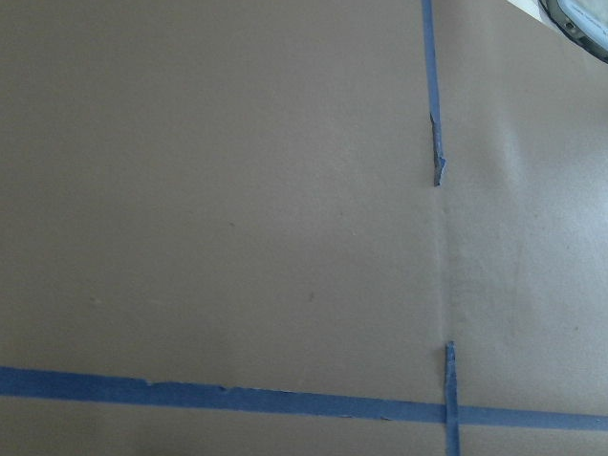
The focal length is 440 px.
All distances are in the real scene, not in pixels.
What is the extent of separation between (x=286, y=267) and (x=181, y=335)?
6.1cm

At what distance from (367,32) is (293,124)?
114 mm

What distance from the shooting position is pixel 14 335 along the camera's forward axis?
0.506 feet

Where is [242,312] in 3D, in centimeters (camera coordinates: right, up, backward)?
(-2.8, -3.8, -20.0)

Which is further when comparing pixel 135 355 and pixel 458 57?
pixel 458 57

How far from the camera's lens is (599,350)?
1.058ft

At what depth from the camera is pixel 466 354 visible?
0.255 meters

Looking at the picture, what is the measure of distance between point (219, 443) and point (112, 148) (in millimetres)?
137

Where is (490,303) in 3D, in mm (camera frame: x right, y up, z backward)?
(121, -49, -280)

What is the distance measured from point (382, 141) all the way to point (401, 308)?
0.108 meters

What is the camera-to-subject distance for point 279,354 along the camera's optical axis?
0.201 metres

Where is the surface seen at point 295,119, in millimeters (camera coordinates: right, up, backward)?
(-5, 62, -254)

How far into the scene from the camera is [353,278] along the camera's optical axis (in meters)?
0.235

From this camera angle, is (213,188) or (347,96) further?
(347,96)

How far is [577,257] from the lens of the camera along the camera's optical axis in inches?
13.67

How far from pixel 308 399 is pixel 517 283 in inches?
7.14

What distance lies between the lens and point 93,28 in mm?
213

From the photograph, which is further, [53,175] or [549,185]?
[549,185]

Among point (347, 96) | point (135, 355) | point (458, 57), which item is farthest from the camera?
point (458, 57)

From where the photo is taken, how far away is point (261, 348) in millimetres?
198

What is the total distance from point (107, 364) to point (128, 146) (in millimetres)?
97

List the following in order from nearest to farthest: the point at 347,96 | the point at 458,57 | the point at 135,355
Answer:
1. the point at 135,355
2. the point at 347,96
3. the point at 458,57

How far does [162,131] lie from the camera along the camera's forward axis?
212mm
